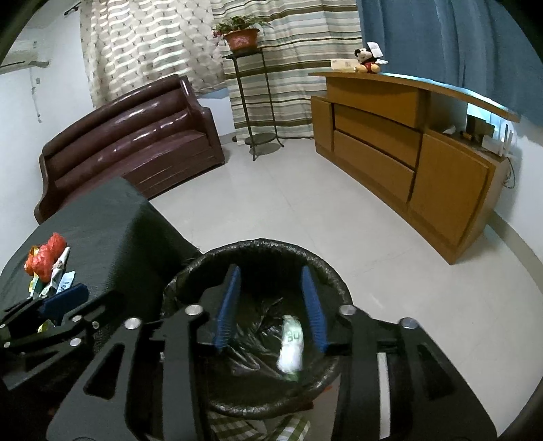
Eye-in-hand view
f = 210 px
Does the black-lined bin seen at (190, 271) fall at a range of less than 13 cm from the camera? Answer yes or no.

No.

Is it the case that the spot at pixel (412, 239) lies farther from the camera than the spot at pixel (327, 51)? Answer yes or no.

No.

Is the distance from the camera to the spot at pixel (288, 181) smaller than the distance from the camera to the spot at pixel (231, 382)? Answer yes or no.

No.

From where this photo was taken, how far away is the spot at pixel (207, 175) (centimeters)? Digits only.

167.2

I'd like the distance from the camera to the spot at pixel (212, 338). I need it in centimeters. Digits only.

6.2

